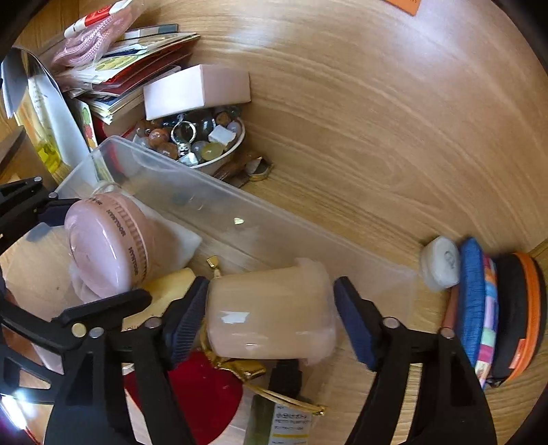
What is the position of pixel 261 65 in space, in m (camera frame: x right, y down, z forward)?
(-0.008, -0.146, 0.149)

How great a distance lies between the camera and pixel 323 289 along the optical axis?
10.6cm

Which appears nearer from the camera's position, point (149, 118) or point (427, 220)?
point (149, 118)

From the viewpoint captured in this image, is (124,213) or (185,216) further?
(185,216)

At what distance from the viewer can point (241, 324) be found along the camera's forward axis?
9.6cm

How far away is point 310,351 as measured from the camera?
0.309 feet

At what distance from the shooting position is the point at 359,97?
0.141 metres

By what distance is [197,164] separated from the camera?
15.7cm

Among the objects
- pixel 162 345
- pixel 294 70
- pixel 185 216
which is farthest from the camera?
pixel 185 216

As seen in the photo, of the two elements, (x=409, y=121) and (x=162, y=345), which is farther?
(x=409, y=121)

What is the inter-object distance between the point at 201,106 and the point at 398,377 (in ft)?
0.582

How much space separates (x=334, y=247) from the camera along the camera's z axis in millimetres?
119

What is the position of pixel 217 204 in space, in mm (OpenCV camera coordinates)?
(-37, -16, 144)

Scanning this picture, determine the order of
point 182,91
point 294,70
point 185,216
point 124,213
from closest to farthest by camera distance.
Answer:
point 124,213 < point 182,91 < point 294,70 < point 185,216

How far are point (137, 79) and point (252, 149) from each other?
0.479ft

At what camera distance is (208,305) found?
10.4 cm

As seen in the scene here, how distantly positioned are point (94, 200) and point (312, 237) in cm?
12.6

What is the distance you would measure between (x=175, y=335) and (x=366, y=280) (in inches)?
4.80

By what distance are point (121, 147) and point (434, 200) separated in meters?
0.307

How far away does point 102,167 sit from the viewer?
0.529ft

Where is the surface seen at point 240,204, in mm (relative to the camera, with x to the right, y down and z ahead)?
(-18, -14, 125)

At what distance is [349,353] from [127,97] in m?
0.292

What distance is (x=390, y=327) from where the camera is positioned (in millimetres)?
68
